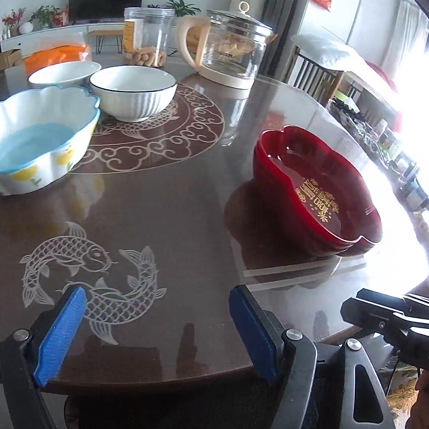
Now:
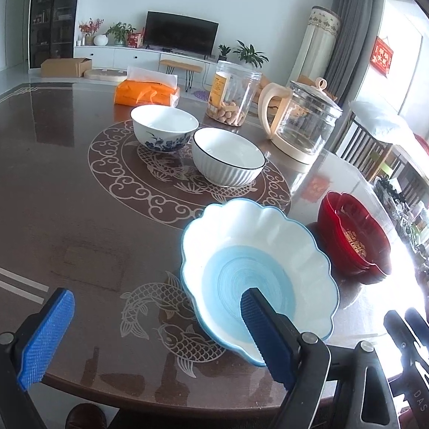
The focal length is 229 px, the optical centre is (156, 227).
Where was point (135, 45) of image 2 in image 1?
[60, 24]
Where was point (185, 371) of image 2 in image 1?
[103, 338]
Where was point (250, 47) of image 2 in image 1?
[179, 1]
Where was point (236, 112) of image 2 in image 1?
[153, 53]
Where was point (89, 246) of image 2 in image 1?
out of view
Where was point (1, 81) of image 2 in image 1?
out of view
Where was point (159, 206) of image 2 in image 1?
hidden
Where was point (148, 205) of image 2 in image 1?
hidden
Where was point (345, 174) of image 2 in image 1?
[292, 96]
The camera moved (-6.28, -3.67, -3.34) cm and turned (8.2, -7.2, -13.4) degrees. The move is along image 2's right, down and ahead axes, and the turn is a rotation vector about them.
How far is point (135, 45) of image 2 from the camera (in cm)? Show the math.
Match in image 1: (60, 24)
Lens distortion: too large to triangulate
Depth by eye ≈ 212.1 cm
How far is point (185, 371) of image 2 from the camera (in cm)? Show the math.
Match in image 1: (103, 338)
Lens distortion: too large to triangulate
Depth by eye ≈ 16.6 cm
